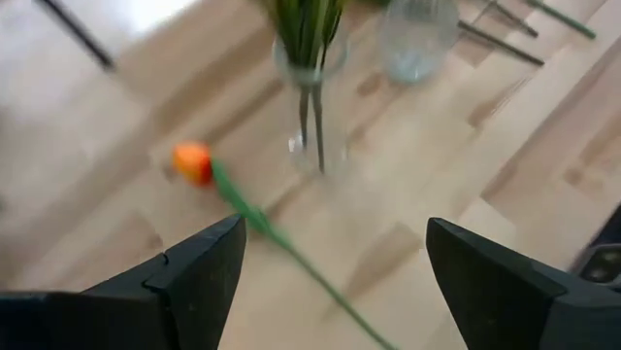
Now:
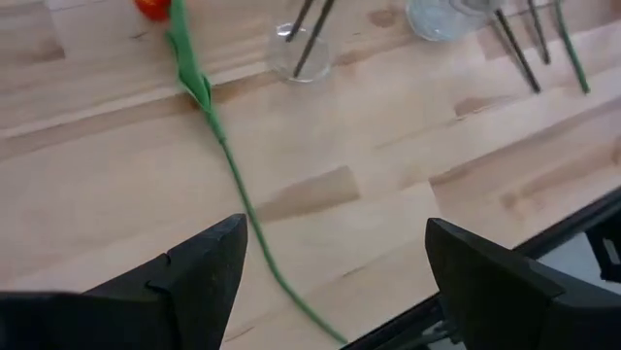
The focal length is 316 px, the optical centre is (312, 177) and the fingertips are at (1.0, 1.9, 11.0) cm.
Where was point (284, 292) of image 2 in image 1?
out of view
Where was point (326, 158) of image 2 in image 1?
[377, 222]
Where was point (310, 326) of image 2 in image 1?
out of view
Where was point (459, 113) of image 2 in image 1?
[476, 123]
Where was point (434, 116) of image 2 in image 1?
[454, 139]
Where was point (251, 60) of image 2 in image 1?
[284, 176]
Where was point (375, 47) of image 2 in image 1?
[373, 113]
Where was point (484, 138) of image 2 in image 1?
[514, 130]
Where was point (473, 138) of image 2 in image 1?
[503, 136]
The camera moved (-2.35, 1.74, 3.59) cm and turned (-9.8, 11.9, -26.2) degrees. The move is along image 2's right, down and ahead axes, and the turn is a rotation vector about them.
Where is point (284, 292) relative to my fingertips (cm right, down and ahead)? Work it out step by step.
Match in image 1: out of view, so can't triangulate
Depth by eye ≈ 23.9 cm
Right of the camera = (x − centre x) × depth ÷ focal length = (284 − 312) × 23.9 ÷ 316 = -2.1 cm
Down from the camera = (y − centre y) × depth ÷ focal length = (292 − 177) × 23.9 ÷ 316 = 8.7 cm
From the fingertips = (right, down, depth) − fingertips = (-2.1, 8.7, 23.9) − (1.0, 1.9, 11.0) = (-3.1, 6.8, 12.9) cm
If I closed now, would that point be between the fingertips? no
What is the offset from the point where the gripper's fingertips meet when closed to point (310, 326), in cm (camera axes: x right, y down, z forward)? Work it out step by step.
Match in image 1: out of view, so can't triangulate
Depth by eye ≈ 24.2 cm
Right of the camera = (x − centre x) × depth ÷ focal length = (310 − 312) × 24.2 ÷ 316 = -0.2 cm
Down from the camera = (y − centre y) × depth ÷ focal length = (326 − 177) × 24.2 ÷ 316 = 11.4 cm
From the fingertips = (right, down, depth) − fingertips = (-0.2, 11.4, 24.2) − (1.0, 1.9, 11.0) = (-1.2, 9.5, 13.2) cm
If I closed now, would that point be between the fingertips? no
